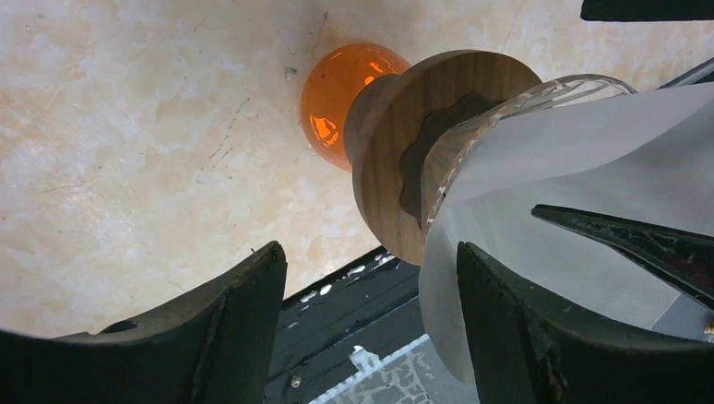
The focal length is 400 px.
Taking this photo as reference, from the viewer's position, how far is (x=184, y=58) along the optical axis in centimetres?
24.7

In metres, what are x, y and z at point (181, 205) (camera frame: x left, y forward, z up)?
(0.123, 0.283, -0.002)

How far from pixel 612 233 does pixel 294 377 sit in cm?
33.3

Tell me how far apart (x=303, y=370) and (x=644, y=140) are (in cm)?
35.1

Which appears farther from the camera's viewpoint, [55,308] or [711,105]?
[55,308]

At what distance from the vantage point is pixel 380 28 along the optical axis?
27.7cm

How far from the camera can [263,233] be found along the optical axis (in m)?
0.31

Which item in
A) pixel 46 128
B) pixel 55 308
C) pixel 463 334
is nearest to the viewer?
pixel 463 334

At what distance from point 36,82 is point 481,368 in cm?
27.0

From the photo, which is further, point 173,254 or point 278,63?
point 173,254

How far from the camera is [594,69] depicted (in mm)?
353

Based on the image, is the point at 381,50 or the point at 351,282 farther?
the point at 351,282

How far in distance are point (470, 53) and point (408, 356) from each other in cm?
34.6

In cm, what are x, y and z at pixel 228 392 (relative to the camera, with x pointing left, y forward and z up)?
(2.9, 9.0, -4.3)

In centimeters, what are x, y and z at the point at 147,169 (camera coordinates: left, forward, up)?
(13.8, 26.5, 2.2)

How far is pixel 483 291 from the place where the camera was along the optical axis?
4.48 inches

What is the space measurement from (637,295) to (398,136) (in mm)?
106

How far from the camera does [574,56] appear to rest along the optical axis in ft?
1.12

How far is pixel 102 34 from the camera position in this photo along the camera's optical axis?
228 millimetres

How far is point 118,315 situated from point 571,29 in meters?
0.43

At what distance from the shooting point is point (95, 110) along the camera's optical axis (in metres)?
0.24

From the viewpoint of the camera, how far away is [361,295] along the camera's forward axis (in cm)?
36.9

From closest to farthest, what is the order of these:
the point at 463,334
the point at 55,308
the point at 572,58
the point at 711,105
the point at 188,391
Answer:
1. the point at 188,391
2. the point at 711,105
3. the point at 463,334
4. the point at 55,308
5. the point at 572,58
